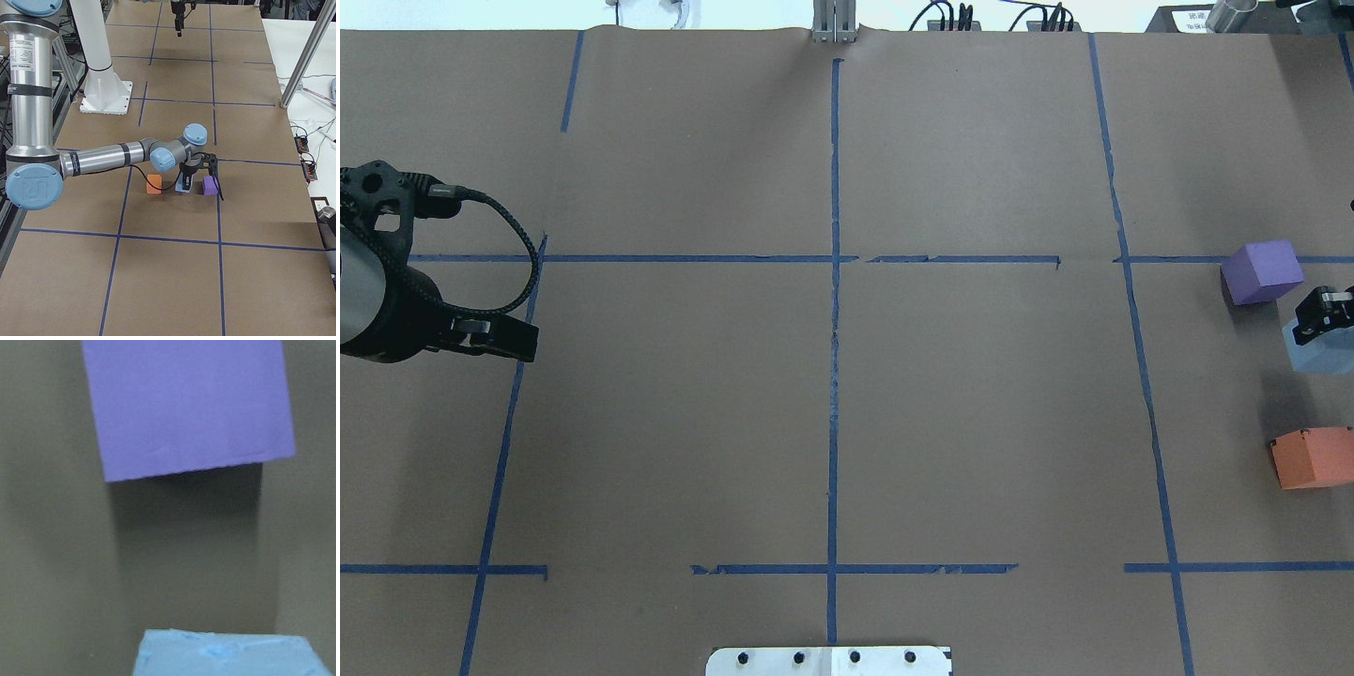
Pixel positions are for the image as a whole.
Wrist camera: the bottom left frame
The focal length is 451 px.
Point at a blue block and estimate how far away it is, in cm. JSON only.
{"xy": [232, 668], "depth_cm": 13.3}
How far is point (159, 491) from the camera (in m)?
0.199
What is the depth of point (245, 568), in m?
0.201
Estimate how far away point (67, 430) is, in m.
0.198
